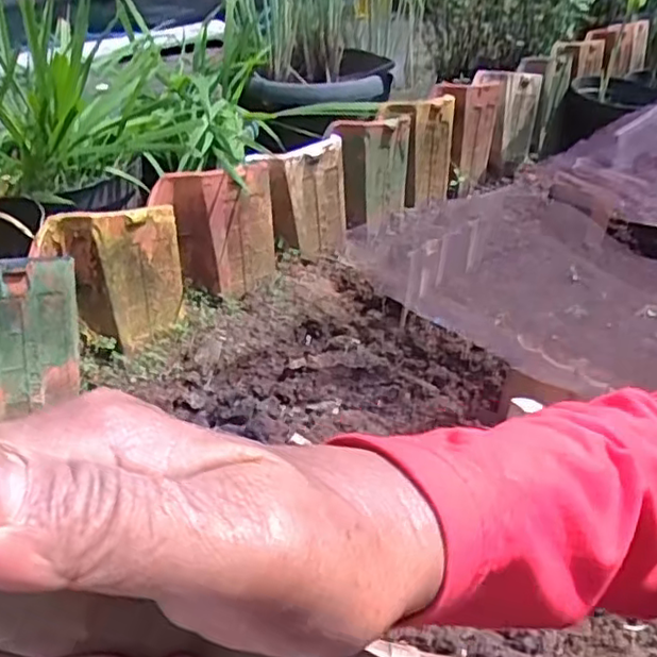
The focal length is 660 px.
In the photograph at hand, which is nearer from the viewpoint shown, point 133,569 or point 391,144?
point 133,569

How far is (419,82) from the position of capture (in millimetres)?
1766

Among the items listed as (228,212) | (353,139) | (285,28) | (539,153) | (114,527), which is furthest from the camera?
(539,153)

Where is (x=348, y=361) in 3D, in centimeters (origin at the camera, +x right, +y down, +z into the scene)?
(3.0, 5.1, 101.8)

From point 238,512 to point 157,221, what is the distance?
921mm

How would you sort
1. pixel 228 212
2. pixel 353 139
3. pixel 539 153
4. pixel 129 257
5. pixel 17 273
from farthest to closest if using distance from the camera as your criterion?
pixel 539 153 > pixel 353 139 > pixel 228 212 > pixel 129 257 > pixel 17 273

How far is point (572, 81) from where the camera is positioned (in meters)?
1.754

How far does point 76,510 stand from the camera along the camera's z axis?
0.369 feet

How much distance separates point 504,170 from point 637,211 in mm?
410

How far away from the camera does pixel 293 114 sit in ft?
4.367

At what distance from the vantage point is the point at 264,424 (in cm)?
85.1

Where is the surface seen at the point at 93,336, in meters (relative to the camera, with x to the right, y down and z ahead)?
(-0.347, 0.012, 0.980)

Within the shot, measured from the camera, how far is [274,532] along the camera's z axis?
0.405 ft

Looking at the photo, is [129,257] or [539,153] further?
[539,153]

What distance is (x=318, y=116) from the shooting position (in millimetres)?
1336

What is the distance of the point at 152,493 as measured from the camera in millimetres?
120

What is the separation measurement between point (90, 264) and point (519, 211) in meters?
0.913

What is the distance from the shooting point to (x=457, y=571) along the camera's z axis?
0.582 ft

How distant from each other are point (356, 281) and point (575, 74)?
0.976 m

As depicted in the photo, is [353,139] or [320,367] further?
[353,139]

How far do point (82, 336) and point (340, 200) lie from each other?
1.769 ft

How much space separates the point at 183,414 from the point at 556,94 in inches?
51.38

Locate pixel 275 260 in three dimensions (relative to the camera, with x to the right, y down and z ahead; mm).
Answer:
(-92, -118, 1166)
